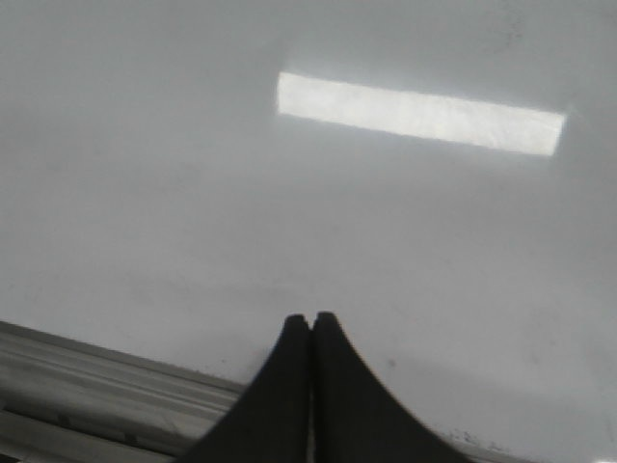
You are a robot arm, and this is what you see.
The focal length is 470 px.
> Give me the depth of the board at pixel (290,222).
17.6 cm
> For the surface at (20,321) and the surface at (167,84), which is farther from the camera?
the surface at (167,84)
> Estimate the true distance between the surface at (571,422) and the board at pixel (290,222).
12.2 cm
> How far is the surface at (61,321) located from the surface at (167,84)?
9.7 cm
